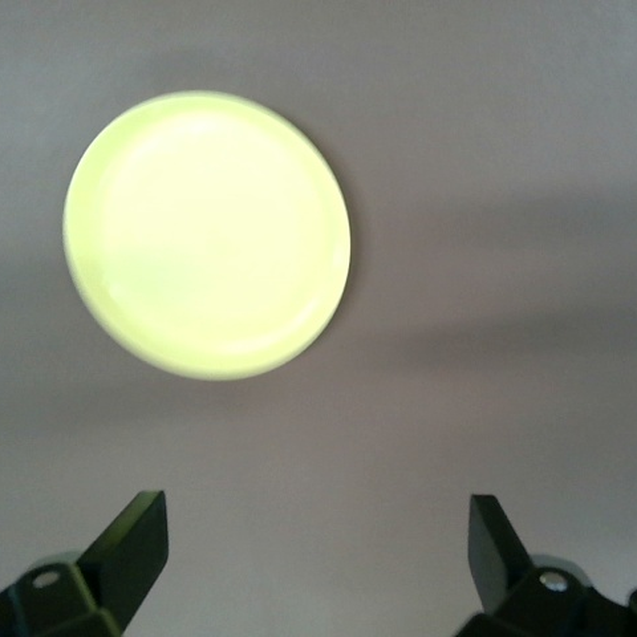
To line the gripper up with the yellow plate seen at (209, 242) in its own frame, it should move 0.088 m to the left and 0.091 m up.
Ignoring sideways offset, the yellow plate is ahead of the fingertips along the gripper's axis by 0.195 m.
